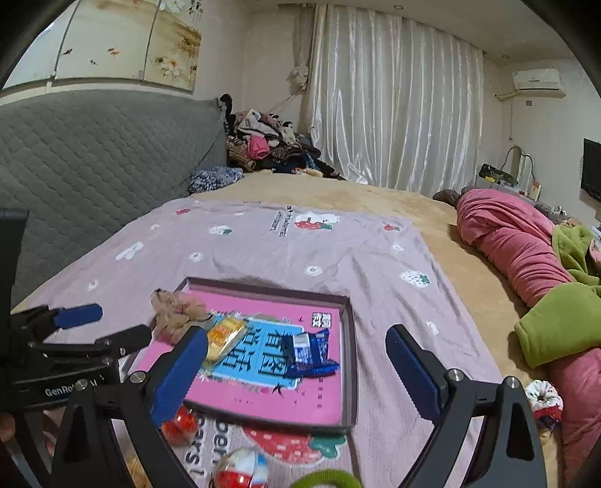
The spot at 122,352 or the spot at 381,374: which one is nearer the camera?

spot at 122,352

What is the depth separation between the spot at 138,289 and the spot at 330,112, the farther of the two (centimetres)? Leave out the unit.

163.1

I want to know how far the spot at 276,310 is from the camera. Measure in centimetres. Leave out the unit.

39.0

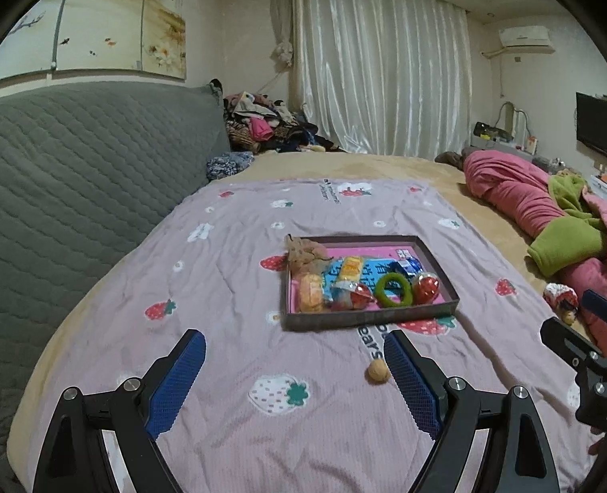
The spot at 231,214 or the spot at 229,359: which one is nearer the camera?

spot at 229,359

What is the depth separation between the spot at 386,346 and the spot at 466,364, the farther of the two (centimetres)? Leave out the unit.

16.4

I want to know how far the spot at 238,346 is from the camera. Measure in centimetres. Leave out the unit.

33.5

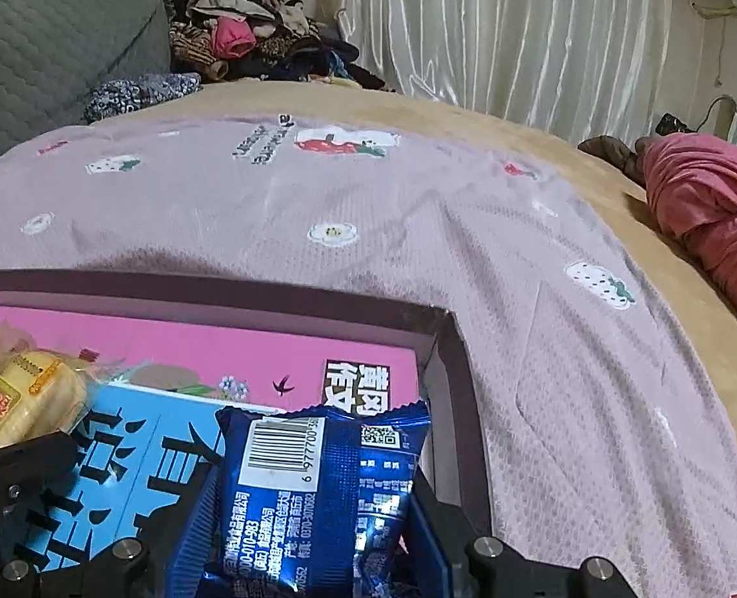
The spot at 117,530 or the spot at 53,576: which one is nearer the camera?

spot at 53,576

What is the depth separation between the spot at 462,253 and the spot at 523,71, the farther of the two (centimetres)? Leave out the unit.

170.2

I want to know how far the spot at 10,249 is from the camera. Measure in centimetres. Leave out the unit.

23.5

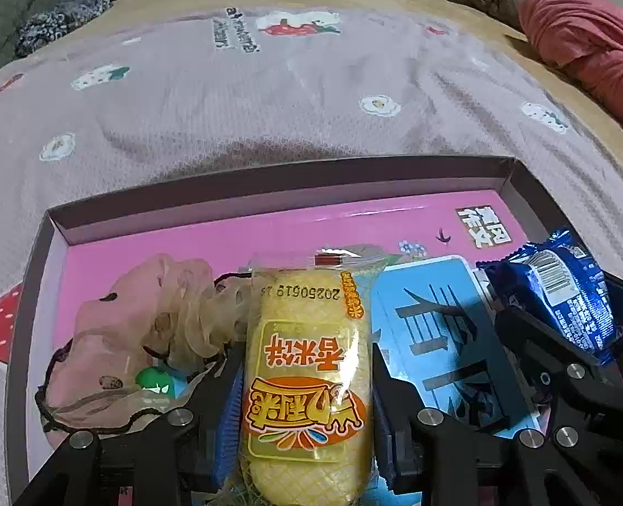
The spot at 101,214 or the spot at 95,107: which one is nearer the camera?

spot at 101,214

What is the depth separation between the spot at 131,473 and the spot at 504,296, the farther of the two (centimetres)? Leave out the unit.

7.2

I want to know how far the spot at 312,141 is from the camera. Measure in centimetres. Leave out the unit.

22.3

